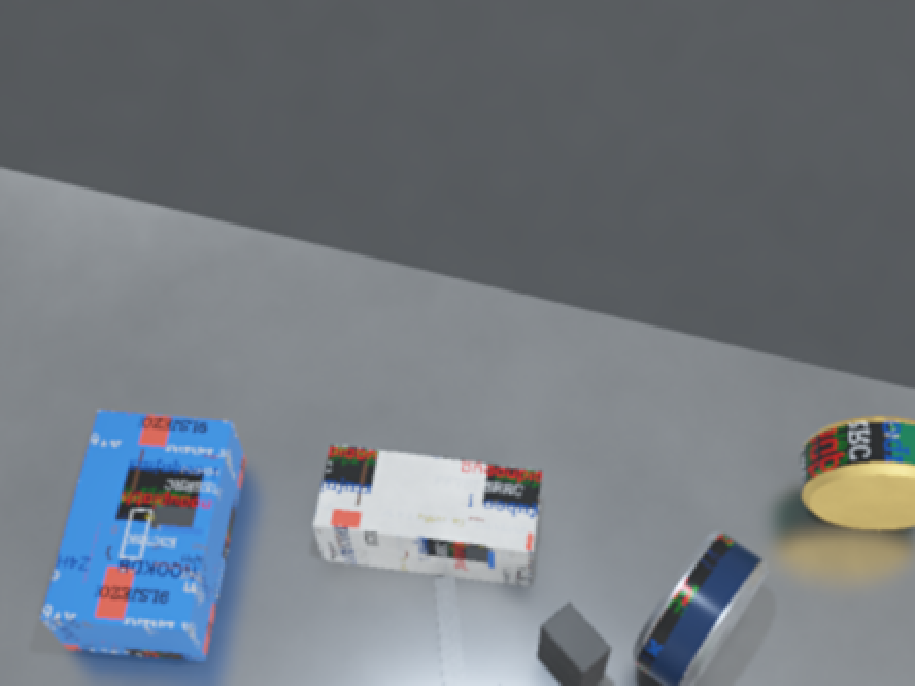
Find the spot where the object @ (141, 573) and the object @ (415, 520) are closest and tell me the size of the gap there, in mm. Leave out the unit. 56
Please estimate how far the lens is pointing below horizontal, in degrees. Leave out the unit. 60
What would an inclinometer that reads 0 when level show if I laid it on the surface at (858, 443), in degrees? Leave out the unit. 29
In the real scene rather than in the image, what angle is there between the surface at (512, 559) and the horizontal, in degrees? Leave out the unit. 89
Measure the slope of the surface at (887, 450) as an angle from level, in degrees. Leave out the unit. 8
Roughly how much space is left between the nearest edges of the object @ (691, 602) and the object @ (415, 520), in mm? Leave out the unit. 72
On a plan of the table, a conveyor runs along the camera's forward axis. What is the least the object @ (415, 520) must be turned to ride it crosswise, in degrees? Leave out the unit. 8
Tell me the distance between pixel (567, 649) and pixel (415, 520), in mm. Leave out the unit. 109
